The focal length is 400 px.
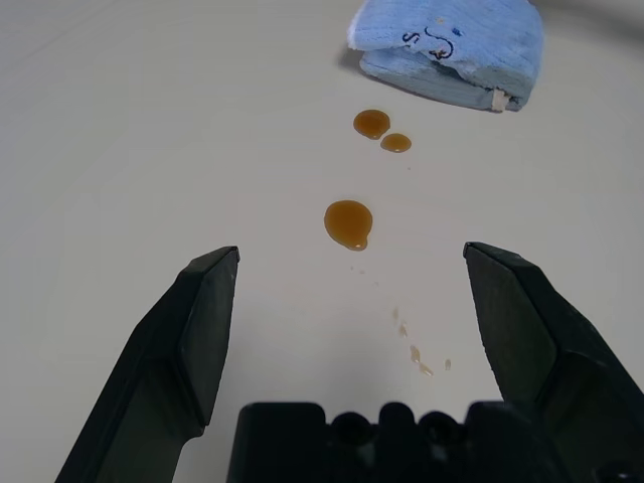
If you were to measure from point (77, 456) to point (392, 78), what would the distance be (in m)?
0.363

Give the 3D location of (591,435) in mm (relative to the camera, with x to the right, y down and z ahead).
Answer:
(48, 35, 71)

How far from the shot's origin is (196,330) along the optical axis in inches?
3.54

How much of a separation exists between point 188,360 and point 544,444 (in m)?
0.066

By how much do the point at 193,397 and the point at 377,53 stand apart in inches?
13.79

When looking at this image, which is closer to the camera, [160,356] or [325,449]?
[325,449]

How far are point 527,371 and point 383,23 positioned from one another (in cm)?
35.2

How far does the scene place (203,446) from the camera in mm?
190

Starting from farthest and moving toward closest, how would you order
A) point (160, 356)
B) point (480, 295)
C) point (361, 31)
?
point (361, 31)
point (480, 295)
point (160, 356)

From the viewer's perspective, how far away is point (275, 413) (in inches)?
2.39

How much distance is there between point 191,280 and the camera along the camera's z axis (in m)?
0.098

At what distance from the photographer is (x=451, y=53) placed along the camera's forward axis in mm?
338

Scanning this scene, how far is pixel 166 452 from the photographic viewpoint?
81mm

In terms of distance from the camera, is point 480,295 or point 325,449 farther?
point 480,295

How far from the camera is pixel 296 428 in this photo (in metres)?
0.058

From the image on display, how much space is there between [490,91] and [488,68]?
2.0 centimetres

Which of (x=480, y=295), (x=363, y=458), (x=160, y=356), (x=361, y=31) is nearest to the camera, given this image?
(x=363, y=458)

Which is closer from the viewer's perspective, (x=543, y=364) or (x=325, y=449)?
(x=325, y=449)

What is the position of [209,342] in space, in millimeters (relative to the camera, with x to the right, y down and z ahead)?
(-28, 25, 98)

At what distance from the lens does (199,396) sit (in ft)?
0.286

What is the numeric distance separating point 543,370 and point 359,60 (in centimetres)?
36.3

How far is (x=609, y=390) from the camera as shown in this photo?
0.067 metres

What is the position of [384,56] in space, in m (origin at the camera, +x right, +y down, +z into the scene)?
(0.056, -0.167, 0.357)
